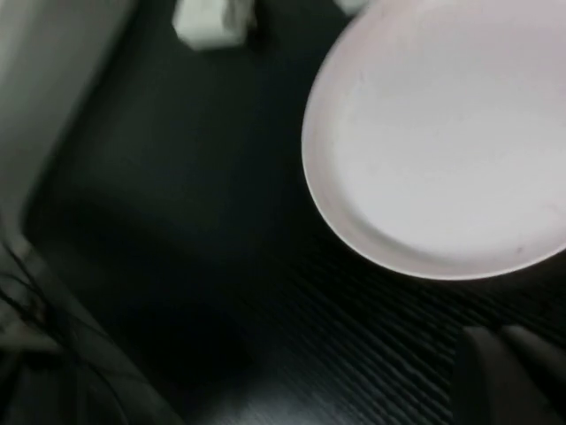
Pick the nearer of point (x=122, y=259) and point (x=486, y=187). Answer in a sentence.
When point (x=122, y=259) and point (x=486, y=187) are compared by distance to the camera, the closer is point (x=486, y=187).
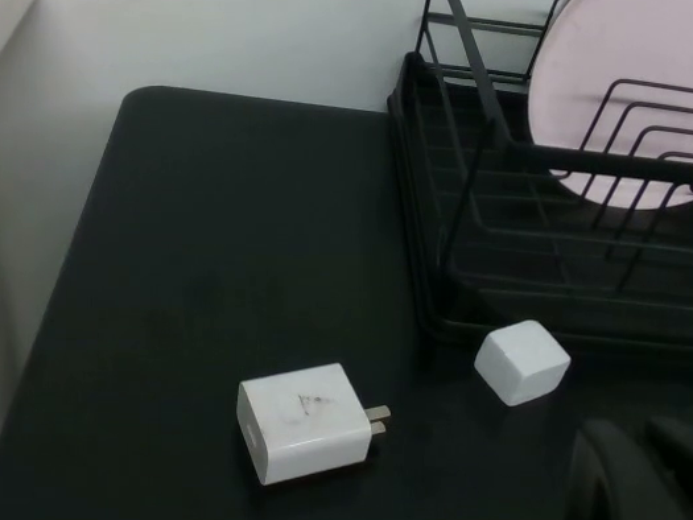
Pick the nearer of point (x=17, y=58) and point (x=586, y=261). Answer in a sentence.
When point (x=17, y=58) and point (x=586, y=261) are compared by distance to the camera, the closer is point (x=586, y=261).
